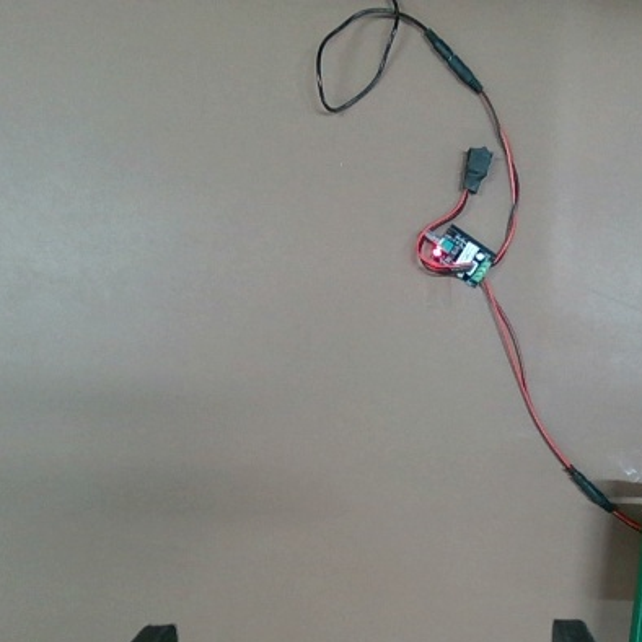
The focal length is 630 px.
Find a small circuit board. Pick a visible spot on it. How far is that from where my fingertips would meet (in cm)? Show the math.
Where the fingertips would meet: pixel (369, 636), depth ~ 16.4 cm
Small circuit board: pixel (457, 245), depth ~ 55.0 cm
Ahead = object depth - fingertip depth = 55.0 - 16.4 = 38.6 cm
Right of the fingertips ~ 5.2 cm
Down from the fingertips ~ -19.6 cm
Total distance = sqrt(ahead**2 + right**2 + down**2) = sqrt(38.6**2 + 5.2**2 + (-19.6)**2) = 43.6 cm
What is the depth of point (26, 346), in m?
0.558
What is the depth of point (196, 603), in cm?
59.2
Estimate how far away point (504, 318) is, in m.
0.572
